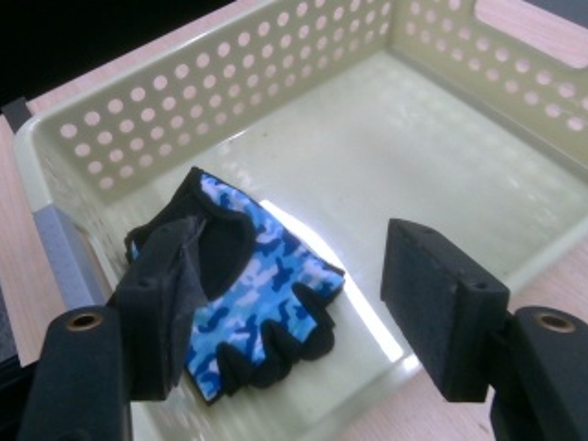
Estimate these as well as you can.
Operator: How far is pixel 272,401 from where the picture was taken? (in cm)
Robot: 20.1 centimetres
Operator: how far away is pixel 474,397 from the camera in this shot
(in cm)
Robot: 7.9 centimetres
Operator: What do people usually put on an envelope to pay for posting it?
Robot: a postage stamp
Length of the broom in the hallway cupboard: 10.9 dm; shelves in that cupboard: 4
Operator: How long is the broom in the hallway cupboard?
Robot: The broom is 10.9 dm long.
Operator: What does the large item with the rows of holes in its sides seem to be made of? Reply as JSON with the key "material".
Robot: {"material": "plastic"}
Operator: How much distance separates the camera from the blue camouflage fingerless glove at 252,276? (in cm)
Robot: 20.8 centimetres
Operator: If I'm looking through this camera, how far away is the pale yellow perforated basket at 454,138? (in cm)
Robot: 28.2 centimetres
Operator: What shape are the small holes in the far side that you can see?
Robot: The small holes are round.
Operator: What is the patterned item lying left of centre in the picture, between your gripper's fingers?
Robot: a fingerless glove
